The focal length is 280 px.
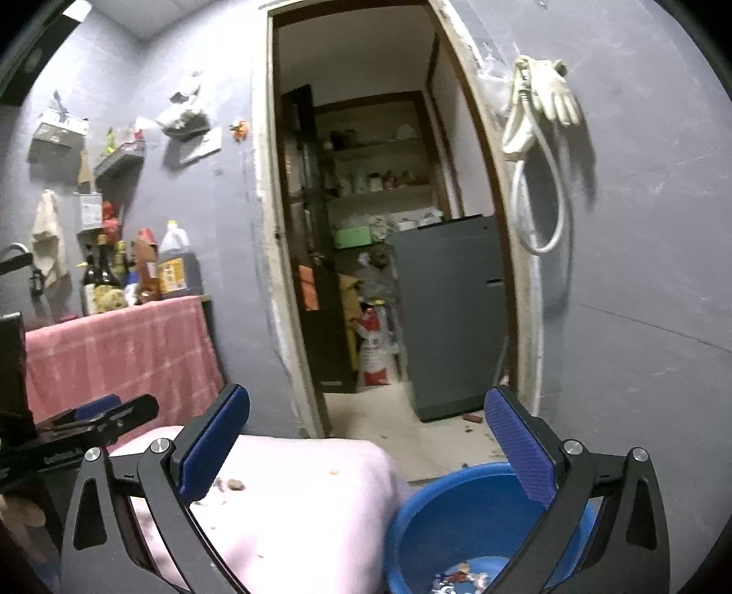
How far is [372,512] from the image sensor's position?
0.238 meters

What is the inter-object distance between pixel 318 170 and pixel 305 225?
35.2 centimetres

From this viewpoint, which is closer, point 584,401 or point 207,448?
point 207,448

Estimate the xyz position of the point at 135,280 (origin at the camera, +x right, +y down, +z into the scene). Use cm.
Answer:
(-69.3, -7.3, 64.6)

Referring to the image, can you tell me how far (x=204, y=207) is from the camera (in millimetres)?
742

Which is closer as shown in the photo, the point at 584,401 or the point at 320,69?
the point at 584,401

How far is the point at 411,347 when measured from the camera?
112.9 centimetres

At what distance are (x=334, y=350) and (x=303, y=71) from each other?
187.2 cm

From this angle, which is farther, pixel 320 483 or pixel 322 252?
pixel 322 252

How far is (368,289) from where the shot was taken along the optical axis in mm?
1773

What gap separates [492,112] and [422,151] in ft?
4.413

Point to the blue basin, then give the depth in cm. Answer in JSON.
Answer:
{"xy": [439, 512], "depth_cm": 33.0}

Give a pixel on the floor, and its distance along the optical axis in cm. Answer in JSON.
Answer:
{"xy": [412, 425], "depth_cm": 119.6}

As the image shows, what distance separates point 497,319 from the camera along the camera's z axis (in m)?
1.097

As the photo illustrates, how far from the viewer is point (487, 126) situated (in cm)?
67.3

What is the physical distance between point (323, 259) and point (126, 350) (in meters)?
1.241

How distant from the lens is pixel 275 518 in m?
0.217

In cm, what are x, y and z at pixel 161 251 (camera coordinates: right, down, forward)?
(-62.6, -16.3, 69.7)

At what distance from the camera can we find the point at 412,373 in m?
1.149
